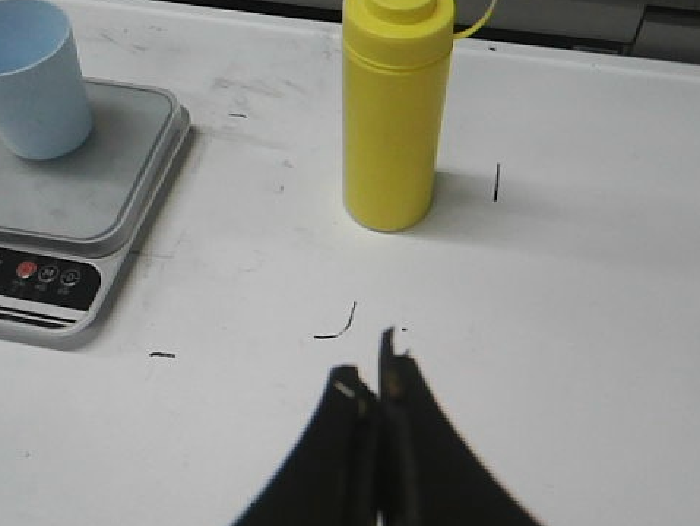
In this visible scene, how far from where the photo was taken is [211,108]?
571 millimetres

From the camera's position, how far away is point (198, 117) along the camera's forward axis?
0.564 meters

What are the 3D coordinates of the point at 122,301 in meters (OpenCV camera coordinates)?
(-0.145, 0.024, 0.464)

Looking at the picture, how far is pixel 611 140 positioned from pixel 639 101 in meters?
0.056

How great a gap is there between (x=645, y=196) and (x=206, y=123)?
33.5 centimetres

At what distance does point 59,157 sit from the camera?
1.586ft

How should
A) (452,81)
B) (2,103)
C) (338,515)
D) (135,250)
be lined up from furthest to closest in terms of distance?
(452,81) > (135,250) > (2,103) > (338,515)

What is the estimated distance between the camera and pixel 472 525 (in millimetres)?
71

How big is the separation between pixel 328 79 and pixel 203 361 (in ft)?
0.885

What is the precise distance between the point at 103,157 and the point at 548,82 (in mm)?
356

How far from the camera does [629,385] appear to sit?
0.432 m

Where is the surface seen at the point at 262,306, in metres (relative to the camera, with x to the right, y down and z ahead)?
(-0.056, 0.027, 0.464)

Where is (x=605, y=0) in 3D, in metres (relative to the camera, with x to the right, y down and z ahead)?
(0.207, -0.213, 0.573)

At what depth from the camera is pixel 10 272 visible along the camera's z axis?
0.452 meters

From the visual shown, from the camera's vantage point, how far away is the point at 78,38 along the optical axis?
2.033ft

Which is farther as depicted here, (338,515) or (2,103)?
(2,103)

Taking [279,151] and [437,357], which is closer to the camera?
[437,357]

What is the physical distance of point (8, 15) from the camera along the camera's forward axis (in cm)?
45.4

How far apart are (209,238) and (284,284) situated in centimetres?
6.5

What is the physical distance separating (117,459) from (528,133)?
0.370 m

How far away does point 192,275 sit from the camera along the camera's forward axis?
0.477 meters

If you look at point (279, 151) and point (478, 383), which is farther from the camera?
point (279, 151)

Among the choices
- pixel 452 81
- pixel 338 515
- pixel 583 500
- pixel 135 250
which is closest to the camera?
pixel 338 515
